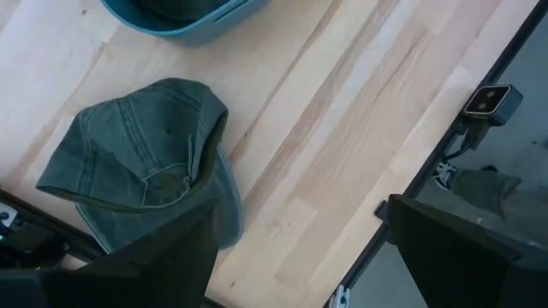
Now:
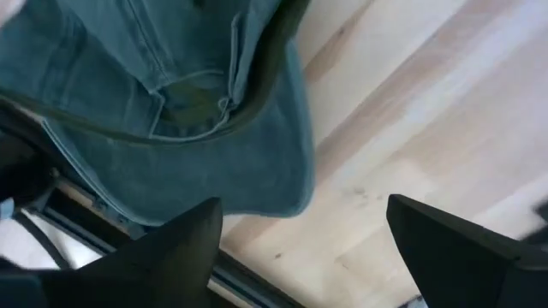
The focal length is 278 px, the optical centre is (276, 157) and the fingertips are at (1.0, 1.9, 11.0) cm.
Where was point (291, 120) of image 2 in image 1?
[225, 183]
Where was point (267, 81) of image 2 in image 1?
[209, 164]
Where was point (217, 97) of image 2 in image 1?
[181, 178]
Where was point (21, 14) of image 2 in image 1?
[60, 146]
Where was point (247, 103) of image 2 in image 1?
[199, 178]
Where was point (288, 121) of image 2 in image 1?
[223, 184]
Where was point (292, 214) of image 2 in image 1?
[233, 242]
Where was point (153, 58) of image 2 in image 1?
[147, 161]
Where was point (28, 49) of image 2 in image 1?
[69, 165]
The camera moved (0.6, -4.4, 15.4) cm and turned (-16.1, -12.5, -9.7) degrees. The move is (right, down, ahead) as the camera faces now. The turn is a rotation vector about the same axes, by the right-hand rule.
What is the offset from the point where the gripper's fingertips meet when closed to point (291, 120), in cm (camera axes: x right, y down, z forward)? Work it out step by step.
Same point in image 1: (225, 183)
Lens distortion: small
Without the rotation = (225, 183) rotated by (16.1, 12.5, 9.7) degrees = (289, 101)
Disparity in y = 101 − 120 = -19 px
Pixels from centre = 101 − 157 = -56 px
Depth = (focal length × move down − pixels from centre × move ahead) ÷ disparity = (278 × (-4.4) − (-56) × 15.4) ÷ (-19) = (-1223.2 − (-862.4)) ÷ (-19) = -360.8 ÷ (-19) = 19.0 cm
Right of the camera = (x − centre x) × depth ÷ focal length = (291 − 276) × 19.0 ÷ 278 = 1.0 cm
Down from the camera = (y − centre y) × depth ÷ focal length = (120 − 157) × 19.0 ÷ 278 = -2.5 cm
Offset = (right, down, depth) − fingertips = (1.0, -2.5, 19.0) − (1.0, 1.9, 11.0) = (0.0, -4.4, 8.0) cm
Would the fingertips close on that exact spot? no
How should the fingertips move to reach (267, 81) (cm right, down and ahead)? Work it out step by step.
Same point in image 1: (209, 164)
Lens distortion: small
Without the rotation = (209, 164) rotated by (16.1, 12.5, 9.7) degrees = (276, 79)
Disparity in x = 276 − 267 = 9 px, too small to triangulate
Depth by eye ≈ 17.5 cm
Right of the camera = (x − centre x) × depth ÷ focal length = (267 − 276) × 17.5 ÷ 278 = -0.6 cm
Down from the camera = (y − centre y) × depth ÷ focal length = (81 − 157) × 17.5 ÷ 278 = -4.8 cm
Offset = (right, down, depth) − fingertips = (-0.6, -4.8, 17.5) − (1.0, 1.9, 11.0) = (-1.6, -6.7, 6.5) cm
Would the fingertips close on that exact spot? no
